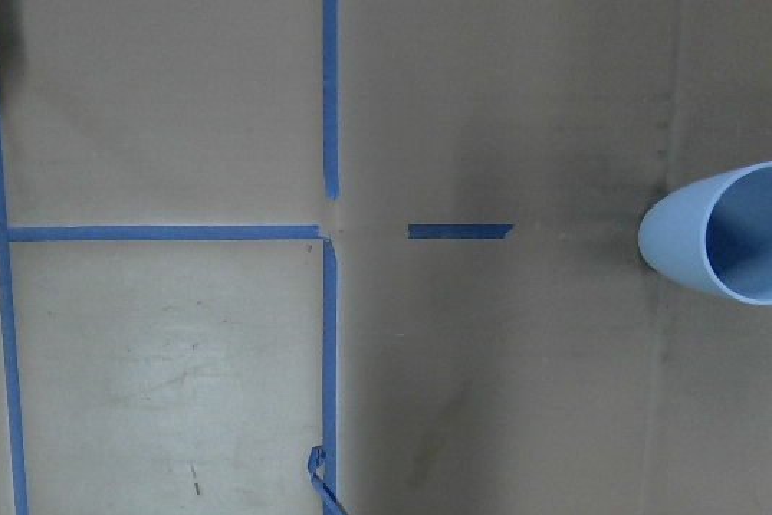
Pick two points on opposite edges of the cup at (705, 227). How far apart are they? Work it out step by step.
Physical size ≈ 6.7 cm
Edge pixels: (705, 179), (705, 291)
Size in pixels = 291 − 179 = 112 px
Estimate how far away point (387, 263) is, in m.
0.478
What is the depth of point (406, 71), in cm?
45.6
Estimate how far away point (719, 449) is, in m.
0.493
